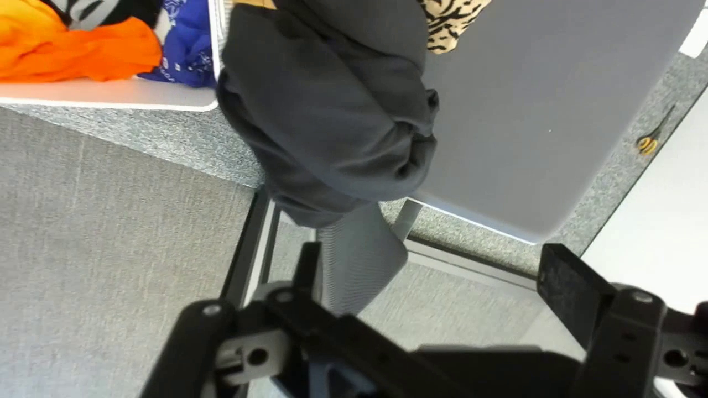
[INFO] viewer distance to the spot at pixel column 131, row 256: 170.8 centimetres.
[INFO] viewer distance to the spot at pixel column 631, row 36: 66.7 centimetres.
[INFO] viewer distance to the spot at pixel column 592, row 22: 65.3 centimetres.
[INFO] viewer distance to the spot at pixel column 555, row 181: 78.1 centimetres.
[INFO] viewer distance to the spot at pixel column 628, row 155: 183.4 centimetres.
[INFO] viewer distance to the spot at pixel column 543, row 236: 84.3 centimetres.
